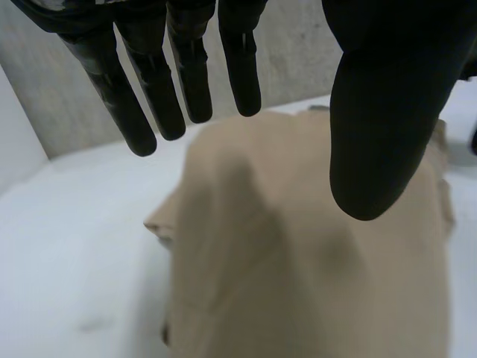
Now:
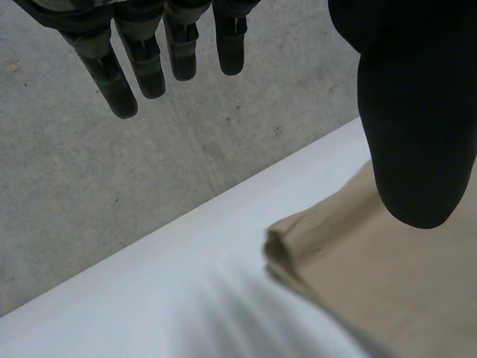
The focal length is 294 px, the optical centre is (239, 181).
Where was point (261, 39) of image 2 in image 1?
out of view
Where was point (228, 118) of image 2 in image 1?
[303, 35]
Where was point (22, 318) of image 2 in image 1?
[94, 155]
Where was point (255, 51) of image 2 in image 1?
out of view
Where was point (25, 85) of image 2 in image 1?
out of view
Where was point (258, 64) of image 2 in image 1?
out of view
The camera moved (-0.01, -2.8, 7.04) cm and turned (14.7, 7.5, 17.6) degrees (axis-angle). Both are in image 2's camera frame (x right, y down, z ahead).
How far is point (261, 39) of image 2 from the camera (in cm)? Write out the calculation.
Match in image 1: out of view, so can't triangulate
Depth ≈ 71.7 cm
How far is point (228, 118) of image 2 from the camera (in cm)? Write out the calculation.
Match in image 1: (303, 35)
Lens distortion: small
Without the rotation = (303, 35) rotated by (-14.7, -7.5, -17.6) degrees = (229, 115)
Shift in y = 115 − 118 = -3 px, too small to triangulate
Depth ≈ 70.4 cm
